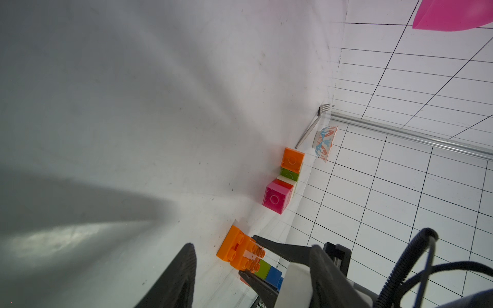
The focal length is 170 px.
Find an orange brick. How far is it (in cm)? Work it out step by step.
Pixel: (293, 156)
Edges: (289, 170), (295, 150)
Span in pixels = sqrt((295 - 289)**2 + (170 - 150)**2) = 21 px
True span ~ 3.4 cm
Depth = focal length * true span / span in pixels = 170 * 3.4 / 21 = 27.5 cm
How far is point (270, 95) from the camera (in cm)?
17.4
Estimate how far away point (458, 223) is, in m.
0.65
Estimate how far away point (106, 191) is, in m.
0.07
